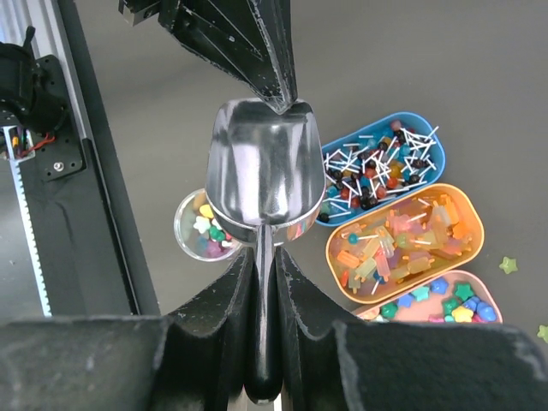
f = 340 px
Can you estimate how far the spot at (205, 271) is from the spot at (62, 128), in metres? Roughly 0.313 metres in a straight line.
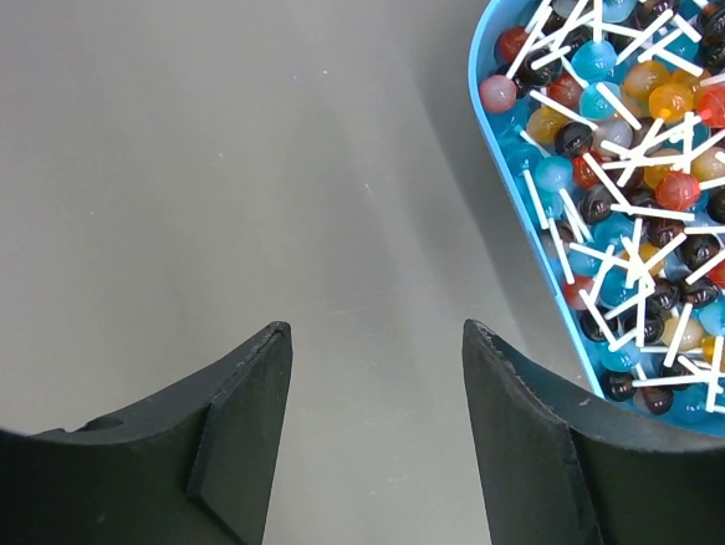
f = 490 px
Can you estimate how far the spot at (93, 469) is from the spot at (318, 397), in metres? Roughly 0.203 metres in a straight line.
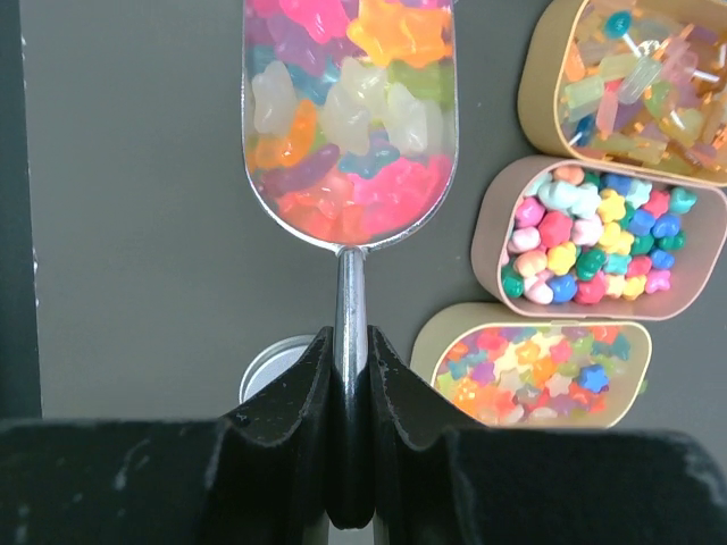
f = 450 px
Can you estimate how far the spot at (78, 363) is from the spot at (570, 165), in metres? Roughly 0.325 metres in a straight line.
